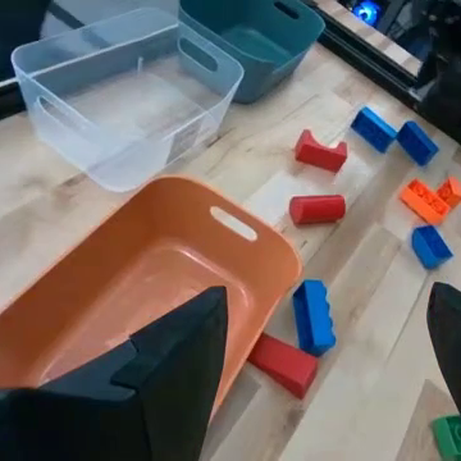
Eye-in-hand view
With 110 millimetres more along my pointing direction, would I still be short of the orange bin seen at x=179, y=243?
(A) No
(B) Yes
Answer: (B)
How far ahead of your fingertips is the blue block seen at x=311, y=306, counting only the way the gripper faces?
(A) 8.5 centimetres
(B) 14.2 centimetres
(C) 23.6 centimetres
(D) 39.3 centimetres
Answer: (C)
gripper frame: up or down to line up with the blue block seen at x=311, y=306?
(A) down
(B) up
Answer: (A)
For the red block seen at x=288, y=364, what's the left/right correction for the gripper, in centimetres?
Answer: 1.0 centimetres left
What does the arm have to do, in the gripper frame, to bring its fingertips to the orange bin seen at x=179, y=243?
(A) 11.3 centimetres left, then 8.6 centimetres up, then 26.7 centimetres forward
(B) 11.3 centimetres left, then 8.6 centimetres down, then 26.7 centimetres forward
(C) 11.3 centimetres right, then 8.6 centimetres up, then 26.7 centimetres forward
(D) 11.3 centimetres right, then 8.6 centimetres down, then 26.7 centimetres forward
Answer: (B)
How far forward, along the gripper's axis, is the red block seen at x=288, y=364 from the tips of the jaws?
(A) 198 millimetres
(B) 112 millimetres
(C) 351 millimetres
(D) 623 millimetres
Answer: (A)
